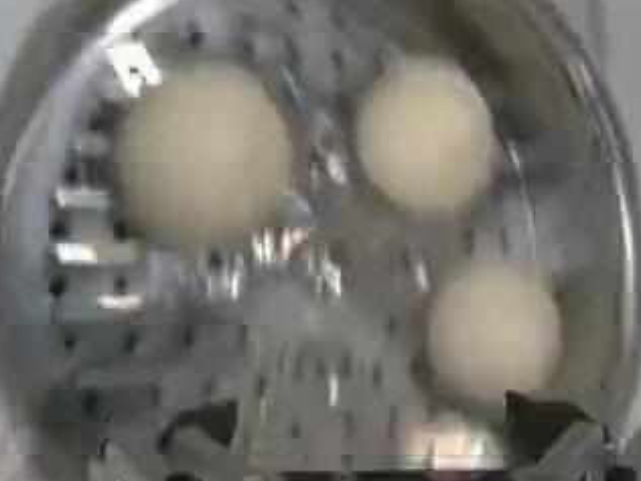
Distance of pixel (337, 1) from the lens? Measure in inches. Reply in plain English.
The distance from the camera to pixel (337, 1) is 13.3 inches.
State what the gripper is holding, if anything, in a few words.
Nothing
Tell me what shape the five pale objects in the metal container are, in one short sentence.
There are three pale objects, not five, and they are round.
I want to know how far the steamer located at (19, 277) is from the camera. Measure in inches. Reply in plain English.
Relative to the camera, the steamer located at (19, 277) sits at a depth of 10.2 inches.
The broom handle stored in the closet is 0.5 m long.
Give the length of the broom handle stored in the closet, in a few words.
0.5 m
Along the viewing direction, how far away is pixel (343, 299)? Measure in inches. Reply in plain English.
The camera is separated from pixel (343, 299) by 12.8 inches.
Which is closest to the camera between pixel (88, 157) and pixel (528, 39)? Reply in plain English.
Comparing how far pixel (88, 157) and pixel (528, 39) are from the camera, the nearer is pixel (88, 157).
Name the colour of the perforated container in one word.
Silver
